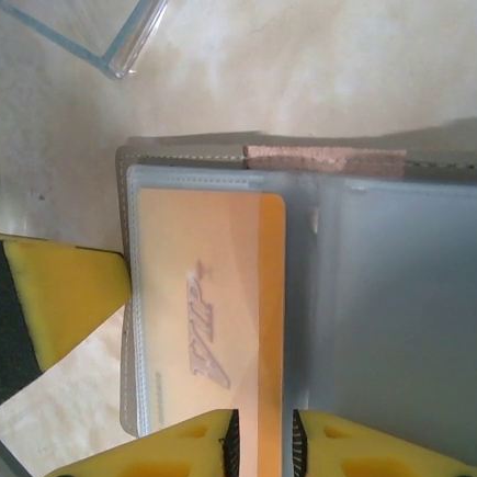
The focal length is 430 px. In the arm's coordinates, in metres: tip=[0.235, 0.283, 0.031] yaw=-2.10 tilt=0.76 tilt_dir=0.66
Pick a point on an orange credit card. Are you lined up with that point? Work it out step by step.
Orange credit card: pixel (204, 329)
Spot straight below the gripper: (294, 413)
Gap right in the image ≈ -0.030 m
Gap up in the image ≈ 0.014 m
Image right, in the arm's axes = (cos(yaw), sin(yaw)) = (cos(-2.10), sin(-2.10)) = (-0.505, -0.863)
Image up, in the arm's axes = (-sin(yaw), cos(yaw)) = (0.863, -0.505)
Move = gap right · image right + gap up · image up = -0.030 · (-0.505, -0.863) + 0.014 · (0.863, -0.505) = (0.027, 0.019) m
Target = tip + move = (0.235, 0.283) + (0.027, 0.019) = (0.262, 0.302) m
Length of the move = √(0.027² + 0.019²) = 0.033 m
Lined up (within 0.02 m)? 0.033 ≥ 0.02, so no
